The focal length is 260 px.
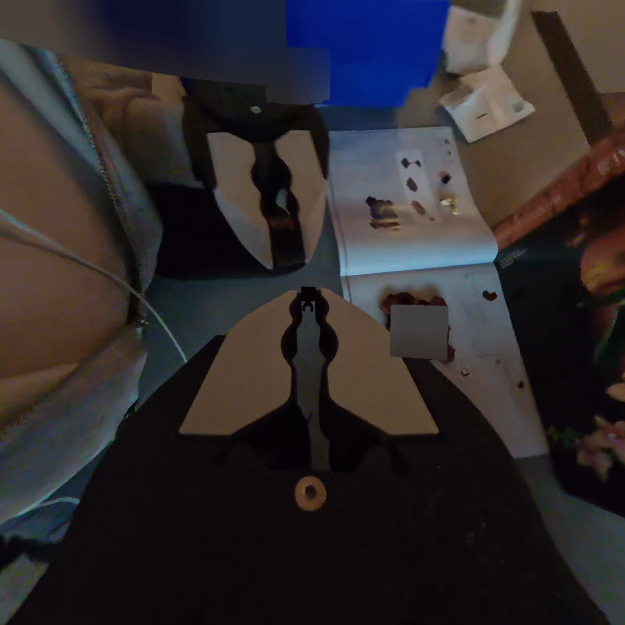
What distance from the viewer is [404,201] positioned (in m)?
0.310

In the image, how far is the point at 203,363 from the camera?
8.3cm

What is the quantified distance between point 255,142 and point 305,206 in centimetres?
7.2

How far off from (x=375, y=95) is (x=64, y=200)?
34.1cm

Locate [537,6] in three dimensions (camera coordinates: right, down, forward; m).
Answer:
(0.356, -0.484, 0.415)

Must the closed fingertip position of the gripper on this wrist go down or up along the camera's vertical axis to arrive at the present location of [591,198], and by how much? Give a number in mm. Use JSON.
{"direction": "up", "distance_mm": 76}

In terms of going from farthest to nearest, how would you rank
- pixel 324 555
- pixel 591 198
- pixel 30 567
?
pixel 30 567, pixel 591 198, pixel 324 555

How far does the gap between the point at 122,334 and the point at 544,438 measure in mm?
380

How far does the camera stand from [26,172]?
5.07 inches

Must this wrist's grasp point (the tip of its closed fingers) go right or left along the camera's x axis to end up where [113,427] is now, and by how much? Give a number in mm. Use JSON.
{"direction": "left", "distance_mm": 161}

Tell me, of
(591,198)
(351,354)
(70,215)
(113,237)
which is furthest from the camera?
(591,198)

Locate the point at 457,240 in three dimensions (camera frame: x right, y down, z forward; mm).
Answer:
(159, -79, 289)

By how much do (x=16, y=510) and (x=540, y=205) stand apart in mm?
446

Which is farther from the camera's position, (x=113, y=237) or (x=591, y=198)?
(x=591, y=198)

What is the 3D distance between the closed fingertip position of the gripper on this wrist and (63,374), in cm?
14.7

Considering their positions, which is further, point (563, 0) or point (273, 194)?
point (563, 0)

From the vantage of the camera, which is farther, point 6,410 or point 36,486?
point 36,486

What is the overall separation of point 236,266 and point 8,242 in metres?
0.160

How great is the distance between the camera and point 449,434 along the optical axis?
0.063m

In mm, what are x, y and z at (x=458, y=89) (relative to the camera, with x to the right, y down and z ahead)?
(192, -294, 345)

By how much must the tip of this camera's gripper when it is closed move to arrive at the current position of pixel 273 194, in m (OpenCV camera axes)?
(-0.029, -0.082, 0.062)

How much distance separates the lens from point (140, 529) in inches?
1.76

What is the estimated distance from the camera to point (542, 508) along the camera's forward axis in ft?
0.781

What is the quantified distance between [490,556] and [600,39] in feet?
2.349

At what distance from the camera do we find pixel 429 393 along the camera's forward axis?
73 mm

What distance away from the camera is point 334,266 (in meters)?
0.285

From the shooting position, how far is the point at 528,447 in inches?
9.84
